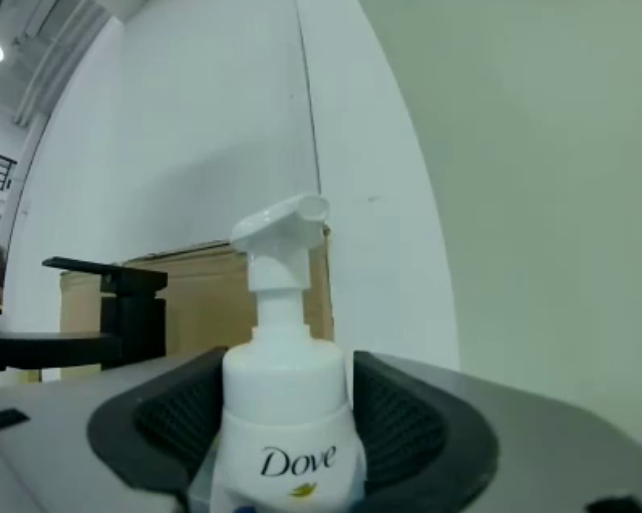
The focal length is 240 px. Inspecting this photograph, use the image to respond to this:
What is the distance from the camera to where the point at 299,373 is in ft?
0.245

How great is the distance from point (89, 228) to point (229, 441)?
2.037 feet

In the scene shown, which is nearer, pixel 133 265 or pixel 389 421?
pixel 389 421

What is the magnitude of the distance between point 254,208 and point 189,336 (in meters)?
0.152

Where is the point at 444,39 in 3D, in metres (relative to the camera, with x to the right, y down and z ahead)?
(0.259, -0.422, 0.357)

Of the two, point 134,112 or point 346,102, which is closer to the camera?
point 346,102

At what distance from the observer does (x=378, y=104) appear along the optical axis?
0.676 ft

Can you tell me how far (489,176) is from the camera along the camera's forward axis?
304 millimetres

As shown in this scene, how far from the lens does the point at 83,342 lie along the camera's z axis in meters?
0.115

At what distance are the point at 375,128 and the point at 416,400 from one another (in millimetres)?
213

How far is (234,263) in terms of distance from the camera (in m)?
0.213

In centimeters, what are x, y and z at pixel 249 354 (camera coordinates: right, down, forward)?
(-2.4, 3.4, 7.9)

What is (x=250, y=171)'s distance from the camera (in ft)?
0.905

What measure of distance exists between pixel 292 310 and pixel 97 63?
2.000 meters

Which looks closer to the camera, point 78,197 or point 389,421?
point 389,421

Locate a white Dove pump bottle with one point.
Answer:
(284, 467)

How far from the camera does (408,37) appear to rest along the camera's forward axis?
0.382m

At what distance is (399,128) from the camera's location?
196mm
